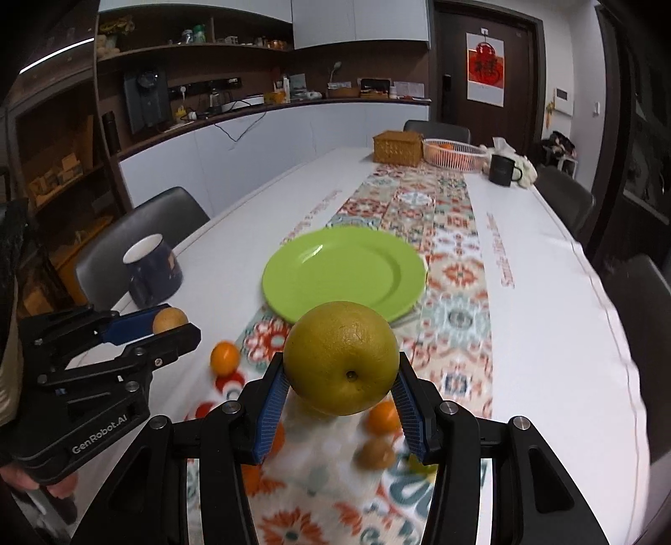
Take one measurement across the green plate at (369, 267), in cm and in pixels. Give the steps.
True size: about 21.9 cm
Opposite edges: (263, 275), (425, 273)
Apparent size = sqrt((425 - 263)^2 + (275 - 273)^2) = 162 px
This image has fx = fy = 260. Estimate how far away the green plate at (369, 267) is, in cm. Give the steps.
Depth = focal length * true size / apparent size = 260 * 21.9 / 162 = 35.1 cm
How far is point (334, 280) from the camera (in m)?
0.35
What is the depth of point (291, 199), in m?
0.60
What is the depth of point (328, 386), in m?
0.09
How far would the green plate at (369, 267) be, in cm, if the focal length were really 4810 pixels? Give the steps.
Depth = focal length * true size / apparent size = 4810 * 21.9 / 162 = 650.2 cm
